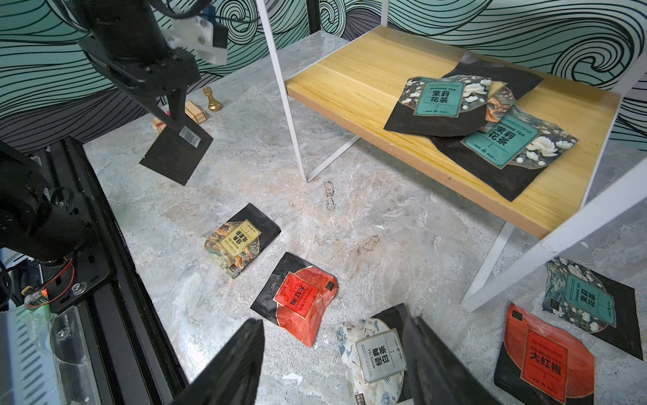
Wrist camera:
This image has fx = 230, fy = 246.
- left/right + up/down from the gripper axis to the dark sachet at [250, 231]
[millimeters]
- You'd move 119 mm to the left and 102 mm down.
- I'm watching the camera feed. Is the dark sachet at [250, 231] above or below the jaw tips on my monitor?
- In the shot, the dark sachet at [250, 231] is above the jaw tips.
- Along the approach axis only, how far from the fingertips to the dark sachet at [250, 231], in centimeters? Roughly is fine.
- Approx. 22 cm.
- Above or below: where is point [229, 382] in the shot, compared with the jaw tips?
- Point [229, 382] appears below the jaw tips in the shot.
